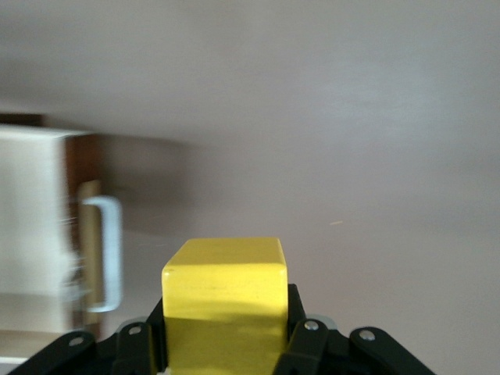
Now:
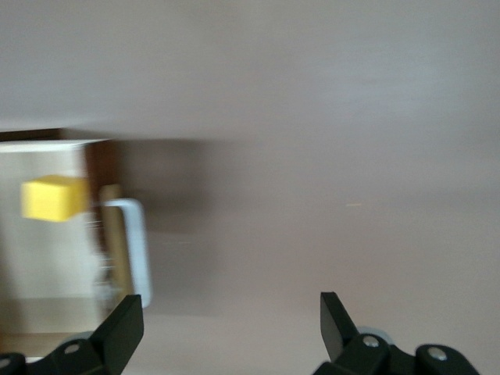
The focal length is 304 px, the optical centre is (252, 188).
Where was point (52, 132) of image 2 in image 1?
[31, 118]
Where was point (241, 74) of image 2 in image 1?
[233, 79]
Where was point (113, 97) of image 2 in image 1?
[99, 89]
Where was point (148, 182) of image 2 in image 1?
[128, 180]
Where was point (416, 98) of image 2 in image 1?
[405, 121]
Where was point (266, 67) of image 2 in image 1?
[259, 75]
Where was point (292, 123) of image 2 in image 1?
[281, 133]
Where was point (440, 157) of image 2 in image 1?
[423, 180]
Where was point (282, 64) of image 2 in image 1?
[275, 73]
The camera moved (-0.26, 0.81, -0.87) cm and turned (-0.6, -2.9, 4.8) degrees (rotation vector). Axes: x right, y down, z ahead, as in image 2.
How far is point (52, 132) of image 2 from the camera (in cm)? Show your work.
Match in image 1: (31, 118)
Lens distortion: small
Without the rotation = (31, 118) rotated by (0.6, 2.9, -4.8) degrees = (48, 135)
Parallax in x = 48 − 52 = -4 px, too small to triangulate
Depth by eye ≈ 53.6 cm
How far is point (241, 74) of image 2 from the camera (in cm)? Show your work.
Match in image 1: (233, 79)
Lens distortion: small
Without the rotation = (233, 79) rotated by (0.6, 2.9, -4.8) degrees = (239, 77)
Parallax in y = 77 − 74 = 3 px, too small to triangulate
Depth by eye ≈ 49.3 cm
